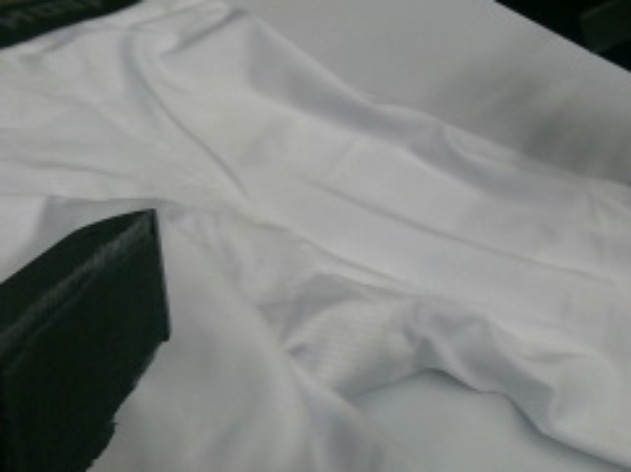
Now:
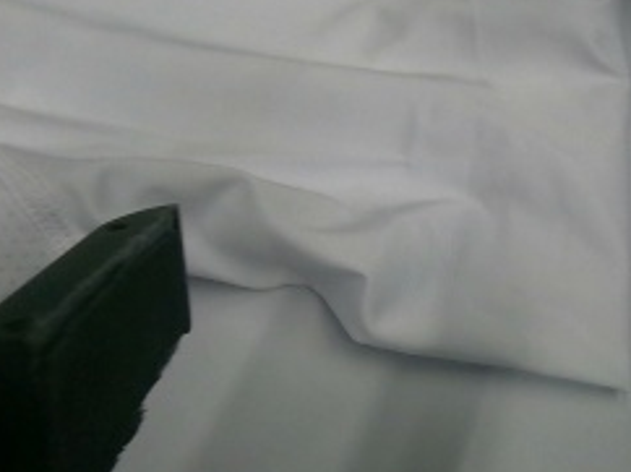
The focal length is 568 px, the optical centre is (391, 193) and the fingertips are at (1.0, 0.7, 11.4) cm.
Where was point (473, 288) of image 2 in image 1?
[610, 414]
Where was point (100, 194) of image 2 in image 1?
[415, 315]
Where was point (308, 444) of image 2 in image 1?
out of view
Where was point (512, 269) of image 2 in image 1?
out of view
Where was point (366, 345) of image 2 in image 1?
[548, 437]
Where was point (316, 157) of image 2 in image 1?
[509, 313]
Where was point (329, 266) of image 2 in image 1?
[534, 380]
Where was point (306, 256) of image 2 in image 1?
[520, 372]
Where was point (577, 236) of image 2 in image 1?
out of view
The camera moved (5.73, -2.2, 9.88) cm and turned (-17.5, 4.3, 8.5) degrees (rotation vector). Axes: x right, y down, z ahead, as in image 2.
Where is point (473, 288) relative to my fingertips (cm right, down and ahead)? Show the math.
Match in image 1: (610, 414)
Lens distortion: small
With the camera's turn undone = (610, 414) rotated by (17.5, -4.3, -8.5) degrees = (566, 200)
Disparity in x = 566 - 473 = 93 px
Pixels from centre = 566 - 391 = 175 px
Depth = (focal length × move right - pixels from centre × move ahead) / disparity = (568 × 5.73 - 175 × 9.88) / 93 = (3254.64 - 1729) / 93 = 1525.64 / 93 = 16.4 cm
Right of the camera = (x - centre x) × depth / focal length = (473 - 391) × 16.4 / 568 = 2.4 cm
Down from the camera = (y - centre y) × depth / focal length = (288 - 193) × 16.4 / 568 = 2.7 cm
From the fingertips = (right, down, depth) - fingertips = (2.4, 2.7, 16.4) - (1.0, 0.7, 11.4) = (1.4, 2.0, 5.0) cm
Between the fingers? no
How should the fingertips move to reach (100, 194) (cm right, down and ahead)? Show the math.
Match in image 1: (415, 315)
Lens distortion: small
With the camera's turn undone = (415, 315) rotated by (17.5, -4.3, -8.5) degrees = (377, 138)
Disparity in x = 377 - 100 = 277 px
Pixels from centre = 377 - 391 = -14 px
Depth = (focal length × move right - pixels from centre × move ahead) / disparity = (568 × 5.73 - (-14) × 9.88) / 277 = (3254.64 - (-138.32)) / 277 = 3392.96 / 277 = 12.2 cm
Right of the camera = (x - centre x) × depth / focal length = (100 - 391) × 12.2 / 568 = -6.3 cm
Down from the camera = (y - centre y) × depth / focal length = (194 - 193) × 12.2 / 568 = 0.0 cm
From the fingertips = (right, down, depth) - fingertips = (-6.3, 0.0, 12.2) - (1.0, 0.7, 11.4) = (-7.3, -0.7, 0.8) cm
Between the fingers? no
